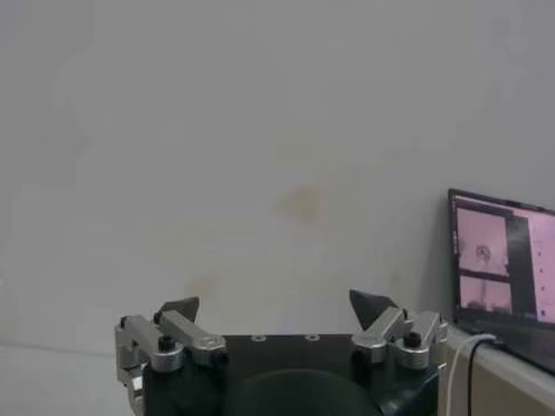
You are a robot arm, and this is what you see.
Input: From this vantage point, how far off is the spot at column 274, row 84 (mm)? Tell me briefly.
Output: The spot at column 274, row 84 is at a depth of 693mm.
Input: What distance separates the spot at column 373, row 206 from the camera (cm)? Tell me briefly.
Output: The spot at column 373, row 206 is at a depth of 72.0cm.
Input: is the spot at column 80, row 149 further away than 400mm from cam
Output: yes
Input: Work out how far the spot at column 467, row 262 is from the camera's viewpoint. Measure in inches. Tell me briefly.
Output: Measured from the camera, the spot at column 467, row 262 is 27.5in away.
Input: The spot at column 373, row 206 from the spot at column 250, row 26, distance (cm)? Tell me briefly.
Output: From the spot at column 373, row 206 to the spot at column 250, row 26 it is 40.6cm.
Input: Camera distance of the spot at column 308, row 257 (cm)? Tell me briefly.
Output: The spot at column 308, row 257 sits 68.9cm from the camera.
